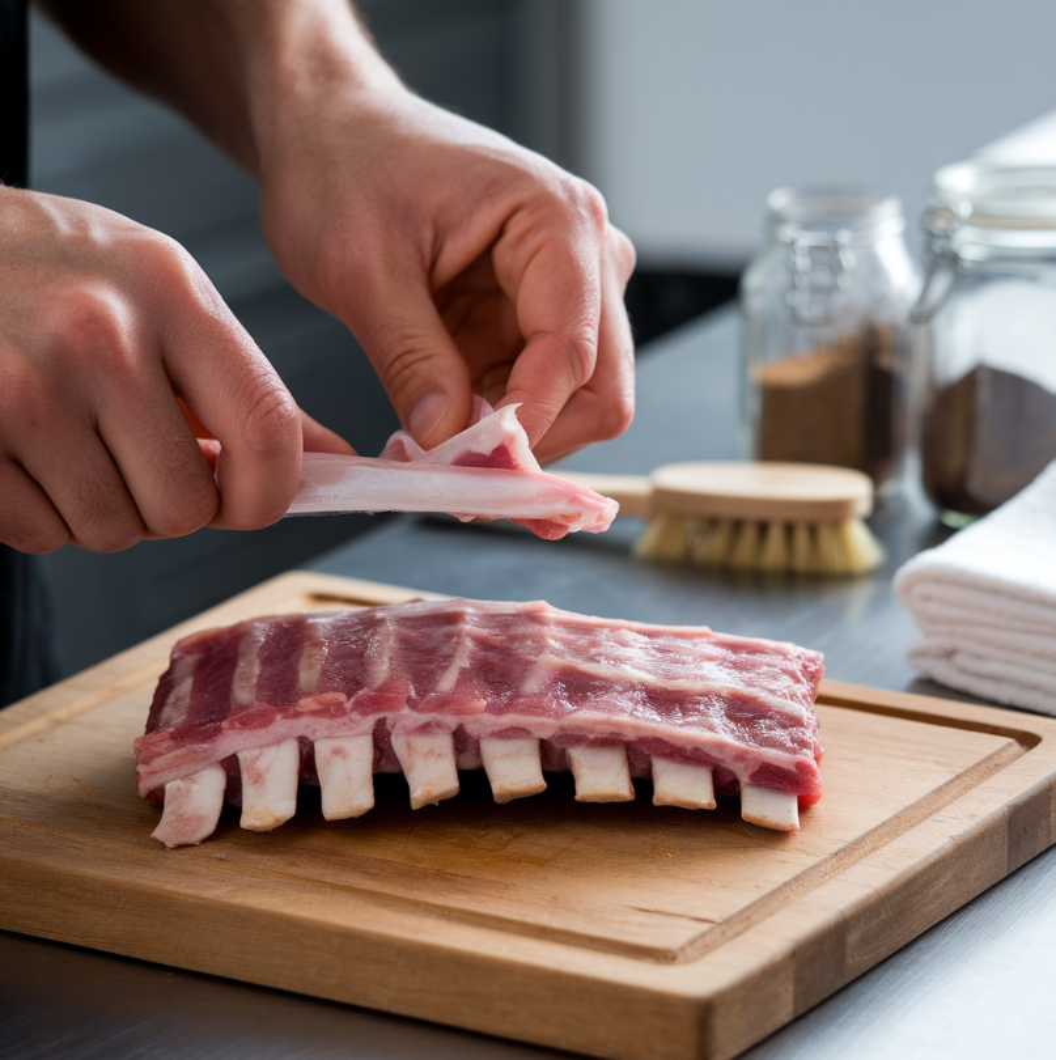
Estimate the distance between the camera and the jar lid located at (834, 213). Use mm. The distance between the lens and the jar lid located at (834, 213) is 1170 mm.
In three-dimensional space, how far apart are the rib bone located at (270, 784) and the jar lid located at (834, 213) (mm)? From the rib bone located at (270, 784) to the jar lid located at (834, 213) it is 514 mm.
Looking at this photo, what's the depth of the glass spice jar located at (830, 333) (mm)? Looking through the camera, the glass spice jar located at (830, 333) is about 1130 mm away.
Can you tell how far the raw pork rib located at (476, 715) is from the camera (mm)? The photo places the raw pork rib located at (476, 715) at a depth of 823 mm.
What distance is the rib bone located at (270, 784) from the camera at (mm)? In camera coordinates, the rib bone located at (270, 784) has a depth of 830 mm.
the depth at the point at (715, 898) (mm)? The photo places the point at (715, 898) at a depth of 786 mm.
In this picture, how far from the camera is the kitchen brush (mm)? Measured from the camera, the kitchen brush is 1090 mm away.
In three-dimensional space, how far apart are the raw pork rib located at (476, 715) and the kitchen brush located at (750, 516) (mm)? The 3D distance between the raw pork rib located at (476, 715) and the kitchen brush located at (750, 516) comes to 310 mm.
